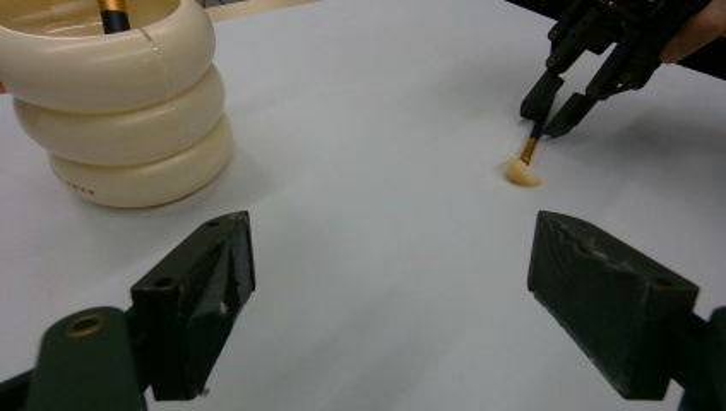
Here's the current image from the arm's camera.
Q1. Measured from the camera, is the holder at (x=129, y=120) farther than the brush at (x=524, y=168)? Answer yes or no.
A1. No.

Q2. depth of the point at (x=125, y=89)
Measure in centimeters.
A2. Approximately 16.4 centimetres.

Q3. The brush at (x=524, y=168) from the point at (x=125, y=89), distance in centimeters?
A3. Approximately 25.2 centimetres.

